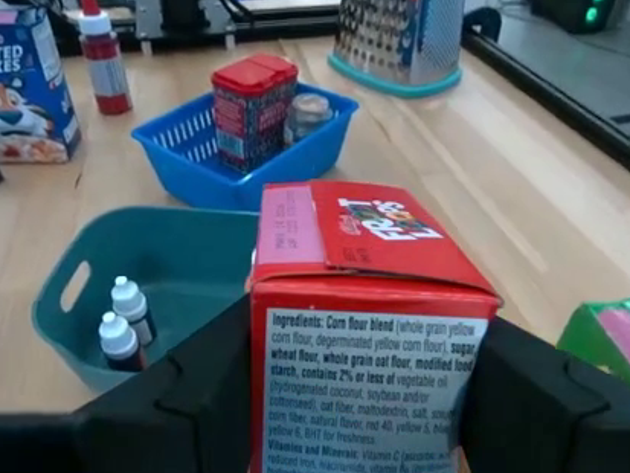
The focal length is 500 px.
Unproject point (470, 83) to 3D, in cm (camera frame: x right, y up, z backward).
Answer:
(18.4, 18.1, -58.5)

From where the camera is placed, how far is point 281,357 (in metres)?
0.083

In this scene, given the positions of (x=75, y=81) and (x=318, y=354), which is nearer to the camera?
(x=318, y=354)

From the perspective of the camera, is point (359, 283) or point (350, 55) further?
point (350, 55)

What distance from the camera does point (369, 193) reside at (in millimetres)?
131

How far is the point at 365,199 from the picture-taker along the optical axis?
125 mm

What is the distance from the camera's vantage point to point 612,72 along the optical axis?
2.774 metres

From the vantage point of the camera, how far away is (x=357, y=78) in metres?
0.575

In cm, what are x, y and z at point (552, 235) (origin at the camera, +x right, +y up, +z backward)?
(18.3, 0.1, -38.1)

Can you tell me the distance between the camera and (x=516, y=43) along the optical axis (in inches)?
120.50

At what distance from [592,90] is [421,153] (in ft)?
8.522

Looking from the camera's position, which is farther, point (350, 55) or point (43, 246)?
point (350, 55)

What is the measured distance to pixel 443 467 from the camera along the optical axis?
0.295 ft

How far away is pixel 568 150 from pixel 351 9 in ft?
0.915

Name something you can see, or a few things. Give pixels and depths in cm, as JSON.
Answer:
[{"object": "red tin", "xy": [253, 104], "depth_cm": 38.2}, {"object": "red cereal box", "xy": [366, 310], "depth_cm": 8.1}]

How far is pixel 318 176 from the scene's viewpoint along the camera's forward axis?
42.7 centimetres

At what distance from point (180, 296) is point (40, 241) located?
127 millimetres

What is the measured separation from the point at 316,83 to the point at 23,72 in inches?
12.01
